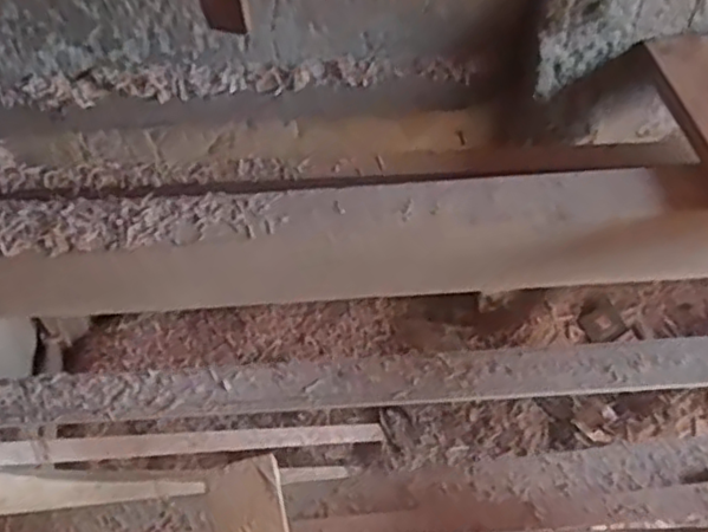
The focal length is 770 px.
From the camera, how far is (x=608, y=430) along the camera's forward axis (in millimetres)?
1230

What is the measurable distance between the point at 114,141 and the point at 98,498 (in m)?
0.471

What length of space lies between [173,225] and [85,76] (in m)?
0.268

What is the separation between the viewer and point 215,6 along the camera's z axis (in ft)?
2.467

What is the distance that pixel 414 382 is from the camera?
2.727ft

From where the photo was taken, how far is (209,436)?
3.484ft

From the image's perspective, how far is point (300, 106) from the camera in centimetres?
98.8

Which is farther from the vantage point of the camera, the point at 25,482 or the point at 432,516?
the point at 25,482

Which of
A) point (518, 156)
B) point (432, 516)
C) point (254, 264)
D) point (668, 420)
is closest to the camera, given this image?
point (432, 516)

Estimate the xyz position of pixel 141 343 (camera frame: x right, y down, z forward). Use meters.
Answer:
(-0.375, 0.138, 1.346)

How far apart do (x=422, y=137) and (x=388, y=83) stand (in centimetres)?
10.4

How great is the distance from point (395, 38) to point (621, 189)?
1.041ft

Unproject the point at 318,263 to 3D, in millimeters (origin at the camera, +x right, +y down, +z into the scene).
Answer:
(-38, -1, 824)

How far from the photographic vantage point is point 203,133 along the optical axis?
1048mm

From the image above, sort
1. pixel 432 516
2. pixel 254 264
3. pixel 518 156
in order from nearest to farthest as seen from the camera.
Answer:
pixel 432 516 < pixel 254 264 < pixel 518 156

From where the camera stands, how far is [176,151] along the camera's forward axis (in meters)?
1.061

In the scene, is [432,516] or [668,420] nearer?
[432,516]

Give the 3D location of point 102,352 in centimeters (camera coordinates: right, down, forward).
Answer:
(-44.1, 15.4, 133.4)

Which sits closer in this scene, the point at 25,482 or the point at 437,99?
the point at 25,482

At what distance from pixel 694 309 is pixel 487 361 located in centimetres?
61.8

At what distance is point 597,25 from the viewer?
88.0 cm

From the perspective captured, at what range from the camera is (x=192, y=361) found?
1.346m

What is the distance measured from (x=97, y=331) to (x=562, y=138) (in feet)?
2.724
